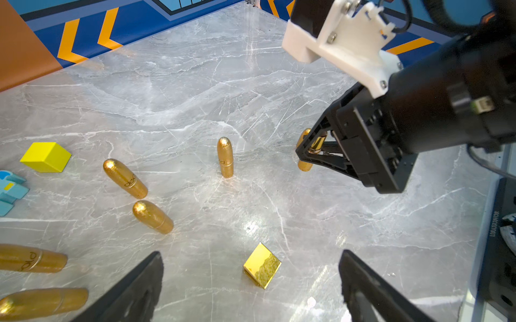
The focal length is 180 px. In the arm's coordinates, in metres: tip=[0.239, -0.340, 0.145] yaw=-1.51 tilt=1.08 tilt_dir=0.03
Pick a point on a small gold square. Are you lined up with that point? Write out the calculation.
Small gold square: at (262, 264)
Going straight down, the gripper lands at: (247, 270)
Gap right in the picture ≈ 0.011 m
Gap up in the picture ≈ 0.004 m
Picture right, in the arm's axes = (cos(yaw), sin(yaw)) = (cos(-1.51), sin(-1.51)) = (0.061, -0.998)
Picture up, in the arm's axes = (-sin(yaw), cos(yaw)) = (0.998, 0.061)
Move = gap right × picture right + gap up × picture up = 0.011 × (0.061, -0.998) + 0.004 × (0.998, 0.061) = (0.005, -0.011) m
Goal = tip + move = (0.239, -0.340) + (0.005, -0.011) = (0.244, -0.351) m
Length of the move = √(0.005² + (-0.011)²) = 0.012 m
Lined up (within 0.02 m)? 0.012 < 0.02, so yes
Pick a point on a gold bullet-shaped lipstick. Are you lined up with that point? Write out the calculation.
Gold bullet-shaped lipstick: at (119, 172)
Going straight down, the gripper lands at: (247, 270)
Gap right in the picture ≈ -0.138 m
Gap up in the picture ≈ 0.086 m
Picture right, in the arm's axes = (cos(yaw), sin(yaw)) = (cos(-1.51), sin(-1.51)) = (0.061, -0.998)
Picture up, in the arm's axes = (-sin(yaw), cos(yaw)) = (0.998, 0.061)
Move = gap right × picture right + gap up × picture up = -0.138 × (0.061, -0.998) + 0.086 × (0.998, 0.061) = (0.077, 0.143) m
Goal = tip + move = (0.239, -0.340) + (0.077, 0.143) = (0.316, -0.197) m
Length of the move = √(0.077² + 0.143²) = 0.162 m
Lined up (within 0.02 m)? 0.162 ≥ 0.02, so no
